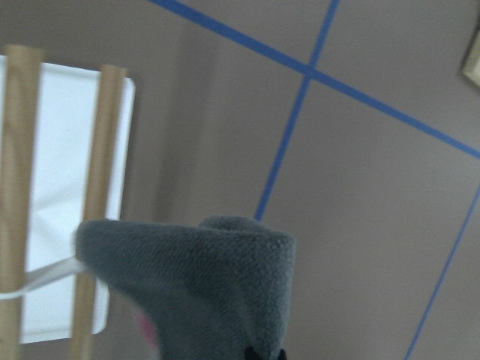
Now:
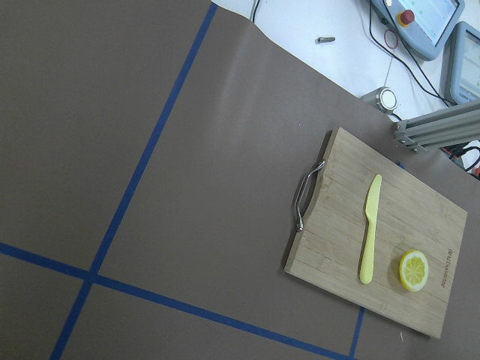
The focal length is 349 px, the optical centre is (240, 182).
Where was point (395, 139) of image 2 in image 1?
out of view
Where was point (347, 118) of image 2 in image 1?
out of view
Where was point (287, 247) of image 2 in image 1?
[467, 48]
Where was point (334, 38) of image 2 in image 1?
out of view
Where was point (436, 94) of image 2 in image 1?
out of view
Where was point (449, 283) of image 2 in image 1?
out of view
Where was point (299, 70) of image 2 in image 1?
out of view
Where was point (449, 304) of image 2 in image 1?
out of view
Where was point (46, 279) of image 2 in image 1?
[274, 72]
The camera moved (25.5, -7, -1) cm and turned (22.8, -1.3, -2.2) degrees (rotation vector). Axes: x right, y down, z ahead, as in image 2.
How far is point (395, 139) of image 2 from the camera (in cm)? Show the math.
In image 1: out of view, so can't triangulate
Estimated depth ~ 61.4 cm
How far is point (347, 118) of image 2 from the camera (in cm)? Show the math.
In image 1: out of view, so can't triangulate
Estimated depth ~ 57.6 cm
